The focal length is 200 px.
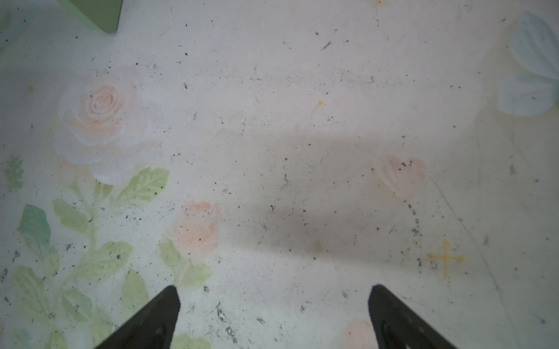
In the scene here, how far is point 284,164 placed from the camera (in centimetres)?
16.9

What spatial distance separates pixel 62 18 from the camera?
210 millimetres

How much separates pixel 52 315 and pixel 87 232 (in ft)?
0.25

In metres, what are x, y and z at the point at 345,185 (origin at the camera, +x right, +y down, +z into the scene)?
(0.059, 0.001, 0.161)

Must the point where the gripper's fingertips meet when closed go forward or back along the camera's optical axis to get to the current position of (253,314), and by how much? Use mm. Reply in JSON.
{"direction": "forward", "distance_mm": 64}

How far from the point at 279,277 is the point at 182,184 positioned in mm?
114

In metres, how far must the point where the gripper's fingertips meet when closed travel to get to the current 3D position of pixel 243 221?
0.08

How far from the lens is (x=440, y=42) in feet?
0.54

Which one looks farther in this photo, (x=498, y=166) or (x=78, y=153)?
(x=78, y=153)

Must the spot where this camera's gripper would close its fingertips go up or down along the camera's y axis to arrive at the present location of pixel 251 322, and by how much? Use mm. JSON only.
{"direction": "down", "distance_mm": 54}

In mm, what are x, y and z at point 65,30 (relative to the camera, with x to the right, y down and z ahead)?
(-220, -153, 208)

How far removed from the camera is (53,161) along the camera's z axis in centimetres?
19.3

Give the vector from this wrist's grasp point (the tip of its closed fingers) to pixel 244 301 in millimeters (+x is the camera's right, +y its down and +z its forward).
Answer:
(-23, 40, 66)

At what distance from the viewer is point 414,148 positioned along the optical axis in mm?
158

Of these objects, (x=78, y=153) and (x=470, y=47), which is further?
(x=78, y=153)

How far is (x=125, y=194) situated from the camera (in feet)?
0.59

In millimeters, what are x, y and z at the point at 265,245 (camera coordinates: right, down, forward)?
(-7, 48, 163)

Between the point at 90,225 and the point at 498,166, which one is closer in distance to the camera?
the point at 498,166

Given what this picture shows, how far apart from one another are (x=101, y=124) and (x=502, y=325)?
37.0cm

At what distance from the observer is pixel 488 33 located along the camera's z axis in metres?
0.16

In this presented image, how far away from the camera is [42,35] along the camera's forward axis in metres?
0.21

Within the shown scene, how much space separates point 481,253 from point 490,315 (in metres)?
0.04

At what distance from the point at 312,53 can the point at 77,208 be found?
10.16 inches

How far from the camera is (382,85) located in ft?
0.55

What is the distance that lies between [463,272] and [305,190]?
0.13 metres
